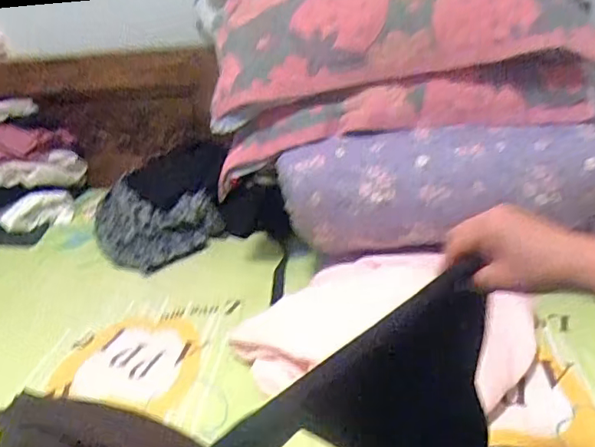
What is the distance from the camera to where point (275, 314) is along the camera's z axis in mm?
918

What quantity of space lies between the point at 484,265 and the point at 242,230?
2.666 ft

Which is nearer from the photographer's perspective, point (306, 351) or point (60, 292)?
point (306, 351)

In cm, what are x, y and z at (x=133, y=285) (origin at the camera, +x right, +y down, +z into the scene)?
(-34.5, 13.0, 115.1)

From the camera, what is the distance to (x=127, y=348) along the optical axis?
93.3cm

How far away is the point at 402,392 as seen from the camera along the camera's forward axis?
0.51 meters

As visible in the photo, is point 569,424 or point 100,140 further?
point 100,140

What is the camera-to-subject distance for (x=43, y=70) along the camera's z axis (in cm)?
146.0

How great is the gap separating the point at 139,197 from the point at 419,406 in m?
0.85

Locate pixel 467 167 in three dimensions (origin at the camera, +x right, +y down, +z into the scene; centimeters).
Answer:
(26.3, -8.6, 87.2)

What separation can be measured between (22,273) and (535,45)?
3.511ft

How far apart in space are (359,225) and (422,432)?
43.8cm

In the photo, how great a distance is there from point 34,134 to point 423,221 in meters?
0.94

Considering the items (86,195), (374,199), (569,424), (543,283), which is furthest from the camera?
(86,195)

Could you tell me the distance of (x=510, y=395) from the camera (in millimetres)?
755

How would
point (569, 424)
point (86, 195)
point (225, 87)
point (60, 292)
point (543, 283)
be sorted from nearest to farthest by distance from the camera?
1. point (543, 283)
2. point (569, 424)
3. point (225, 87)
4. point (60, 292)
5. point (86, 195)

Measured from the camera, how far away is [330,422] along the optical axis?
512 mm

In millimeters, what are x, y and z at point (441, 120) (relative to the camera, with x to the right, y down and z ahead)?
(241, -173, 942)

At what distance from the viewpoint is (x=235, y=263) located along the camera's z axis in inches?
44.35

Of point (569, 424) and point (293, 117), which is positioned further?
point (293, 117)

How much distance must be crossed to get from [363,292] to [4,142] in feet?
3.06

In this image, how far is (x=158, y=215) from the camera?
1195 millimetres

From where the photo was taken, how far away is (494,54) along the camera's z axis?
91.9cm
